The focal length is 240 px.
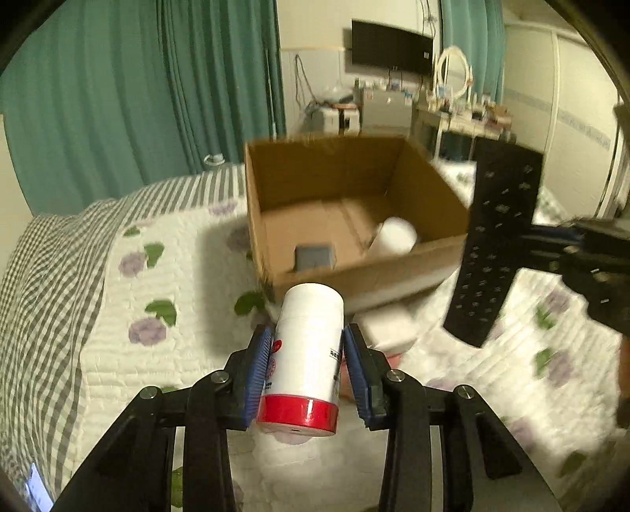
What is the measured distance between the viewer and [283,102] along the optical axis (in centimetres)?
165.3

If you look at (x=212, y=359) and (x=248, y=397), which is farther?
(x=212, y=359)

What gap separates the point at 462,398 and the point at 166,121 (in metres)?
2.126

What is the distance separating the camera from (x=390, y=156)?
0.320m

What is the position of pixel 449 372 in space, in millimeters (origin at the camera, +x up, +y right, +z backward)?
(-103, 144, -194)

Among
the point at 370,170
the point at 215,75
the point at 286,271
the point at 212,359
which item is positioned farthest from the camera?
the point at 215,75

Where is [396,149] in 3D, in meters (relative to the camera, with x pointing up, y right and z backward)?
(0.173, 0.132, -0.303)

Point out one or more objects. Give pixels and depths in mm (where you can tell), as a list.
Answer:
- red cap (299, 413): 83 mm
- cardboard box (354, 276): 176 mm
- white block (387, 329): 202 mm
- white cylinder (394, 236)
- checked sheet (43, 315)

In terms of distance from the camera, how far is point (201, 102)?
5.099ft

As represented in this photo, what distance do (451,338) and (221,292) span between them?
0.268 m

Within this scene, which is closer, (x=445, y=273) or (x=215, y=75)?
(x=445, y=273)

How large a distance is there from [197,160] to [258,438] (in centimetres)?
228.0

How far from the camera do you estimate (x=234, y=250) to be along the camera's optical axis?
1.016ft

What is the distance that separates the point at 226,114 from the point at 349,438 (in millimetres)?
2213

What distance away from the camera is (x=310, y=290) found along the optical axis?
0.126 m

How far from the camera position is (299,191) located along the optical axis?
342 millimetres

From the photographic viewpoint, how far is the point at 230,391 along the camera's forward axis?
7.2 centimetres

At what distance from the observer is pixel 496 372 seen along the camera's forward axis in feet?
0.562
